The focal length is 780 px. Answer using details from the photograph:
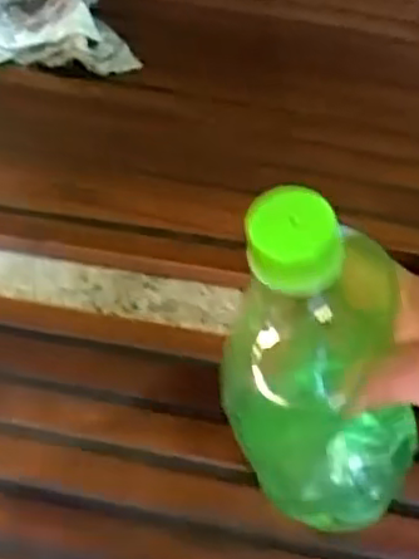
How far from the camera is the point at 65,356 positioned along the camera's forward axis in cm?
46.1

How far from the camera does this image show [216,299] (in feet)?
1.66

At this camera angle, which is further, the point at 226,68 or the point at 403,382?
the point at 226,68

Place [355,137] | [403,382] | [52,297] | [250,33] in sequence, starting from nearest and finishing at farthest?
1. [403,382]
2. [52,297]
3. [355,137]
4. [250,33]

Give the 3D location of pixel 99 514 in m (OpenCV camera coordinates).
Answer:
(-0.056, 0.119, 0.395)

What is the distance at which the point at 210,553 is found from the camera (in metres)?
0.38

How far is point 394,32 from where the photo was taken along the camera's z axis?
0.67m

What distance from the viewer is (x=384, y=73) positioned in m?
0.63

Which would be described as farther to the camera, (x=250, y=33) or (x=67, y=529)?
(x=250, y=33)

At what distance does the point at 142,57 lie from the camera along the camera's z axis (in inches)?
25.21

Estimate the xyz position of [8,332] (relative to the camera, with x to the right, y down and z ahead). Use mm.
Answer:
(-123, 32, 473)

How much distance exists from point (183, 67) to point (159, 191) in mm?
147

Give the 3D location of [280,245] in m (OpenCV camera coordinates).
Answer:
(0.023, -0.011, 0.252)

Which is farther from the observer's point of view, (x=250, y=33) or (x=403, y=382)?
(x=250, y=33)

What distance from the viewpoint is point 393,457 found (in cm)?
37.8

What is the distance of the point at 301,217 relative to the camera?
0.26 meters

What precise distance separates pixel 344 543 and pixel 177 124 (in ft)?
1.06

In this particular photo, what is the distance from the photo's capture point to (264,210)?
0.26 meters

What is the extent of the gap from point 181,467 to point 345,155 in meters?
0.27

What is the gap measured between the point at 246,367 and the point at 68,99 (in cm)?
37.7

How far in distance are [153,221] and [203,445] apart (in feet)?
0.57

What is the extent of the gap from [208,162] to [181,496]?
23.8cm

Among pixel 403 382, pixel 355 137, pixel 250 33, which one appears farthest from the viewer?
pixel 250 33
